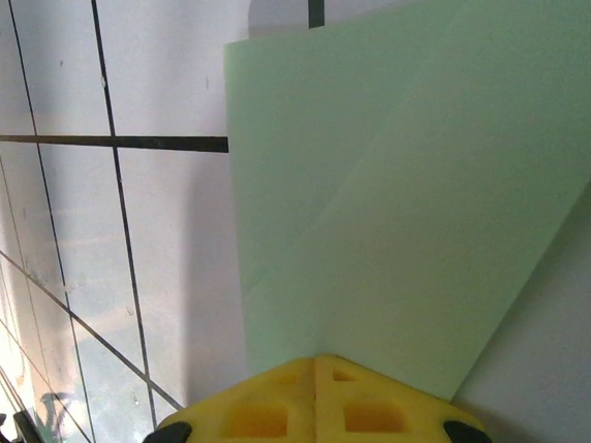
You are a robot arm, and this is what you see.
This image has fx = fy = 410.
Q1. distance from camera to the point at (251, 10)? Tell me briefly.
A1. Somewhere near 87 mm.

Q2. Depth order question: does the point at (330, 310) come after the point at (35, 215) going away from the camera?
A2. No

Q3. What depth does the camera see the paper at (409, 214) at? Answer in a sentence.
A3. I'd estimate 70 mm.

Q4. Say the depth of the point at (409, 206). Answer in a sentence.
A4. I'd estimate 69 mm.

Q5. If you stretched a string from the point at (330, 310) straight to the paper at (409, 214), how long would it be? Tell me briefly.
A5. Just about 30 mm.

